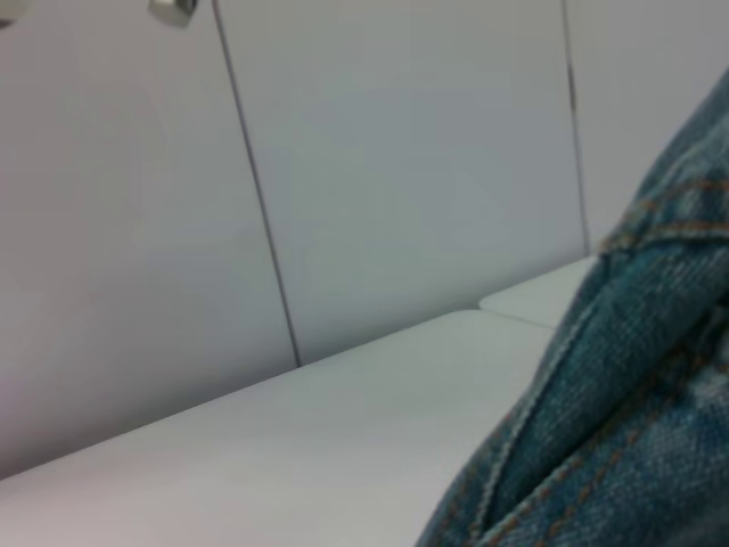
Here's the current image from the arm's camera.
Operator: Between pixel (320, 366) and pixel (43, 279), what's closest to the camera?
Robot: pixel (43, 279)
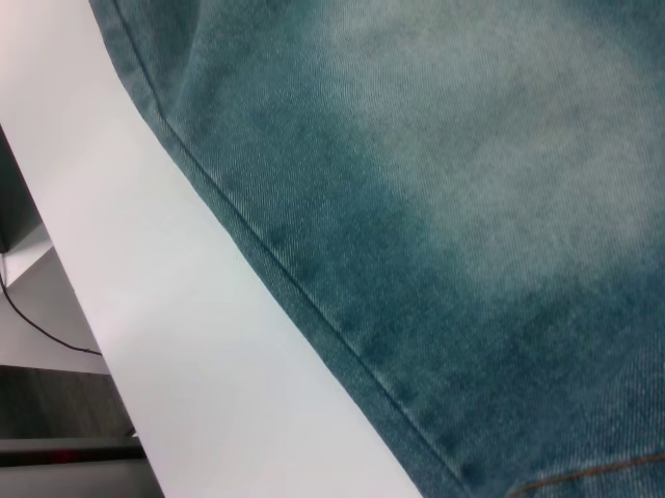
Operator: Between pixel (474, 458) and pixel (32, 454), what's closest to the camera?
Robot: pixel (474, 458)
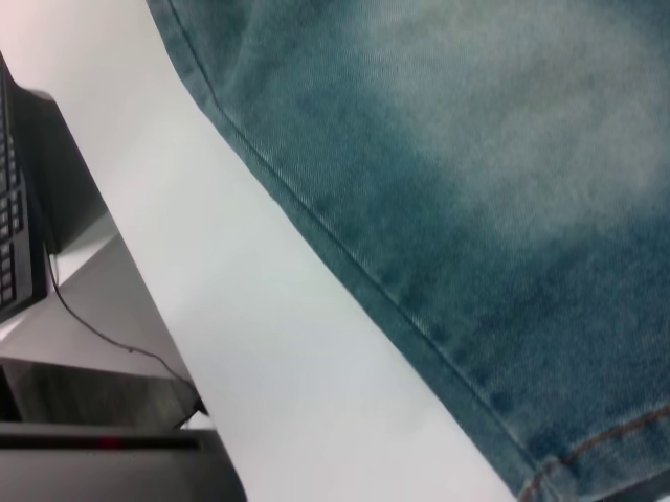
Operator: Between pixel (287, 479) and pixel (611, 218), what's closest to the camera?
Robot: pixel (611, 218)
